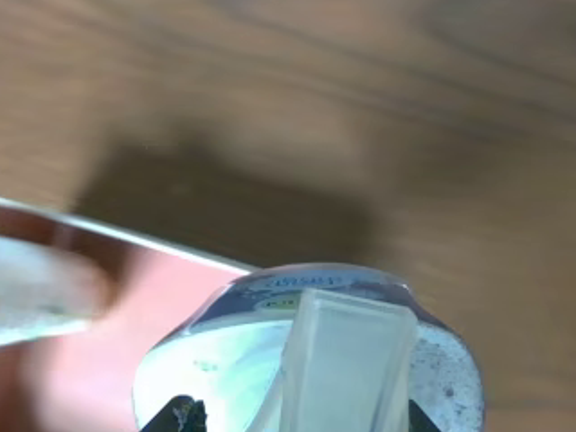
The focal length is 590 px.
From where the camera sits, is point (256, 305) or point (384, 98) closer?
point (256, 305)

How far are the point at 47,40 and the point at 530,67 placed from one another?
0.318 metres

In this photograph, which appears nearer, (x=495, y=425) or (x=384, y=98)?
(x=495, y=425)

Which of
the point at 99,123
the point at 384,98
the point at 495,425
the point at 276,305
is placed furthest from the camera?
the point at 99,123

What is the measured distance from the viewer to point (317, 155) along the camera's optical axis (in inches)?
14.47

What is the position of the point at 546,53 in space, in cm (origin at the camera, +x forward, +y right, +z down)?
(35.1, 15.5, -9.8)

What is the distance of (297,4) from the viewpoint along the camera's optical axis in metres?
0.379

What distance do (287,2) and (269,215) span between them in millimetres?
138

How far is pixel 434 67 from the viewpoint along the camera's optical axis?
1.185 ft

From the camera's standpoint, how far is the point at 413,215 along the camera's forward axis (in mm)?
354

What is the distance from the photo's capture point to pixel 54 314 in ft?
0.998

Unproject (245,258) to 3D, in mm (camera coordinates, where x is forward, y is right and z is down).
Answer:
(368, -27, 27)

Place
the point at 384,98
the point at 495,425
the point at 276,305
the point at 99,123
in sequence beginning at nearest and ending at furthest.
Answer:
the point at 276,305
the point at 495,425
the point at 384,98
the point at 99,123

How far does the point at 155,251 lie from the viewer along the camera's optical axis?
378 mm

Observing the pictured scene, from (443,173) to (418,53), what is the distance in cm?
7.7

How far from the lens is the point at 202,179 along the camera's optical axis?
0.378 m

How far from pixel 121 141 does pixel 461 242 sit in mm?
227

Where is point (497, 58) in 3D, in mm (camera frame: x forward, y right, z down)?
(356, 127, -95)

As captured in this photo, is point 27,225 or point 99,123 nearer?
point 27,225

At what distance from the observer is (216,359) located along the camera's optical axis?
0.127 meters

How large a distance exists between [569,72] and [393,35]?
107 millimetres

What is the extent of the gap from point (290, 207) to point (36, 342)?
0.189 m

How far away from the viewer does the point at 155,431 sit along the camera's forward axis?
0.270 ft
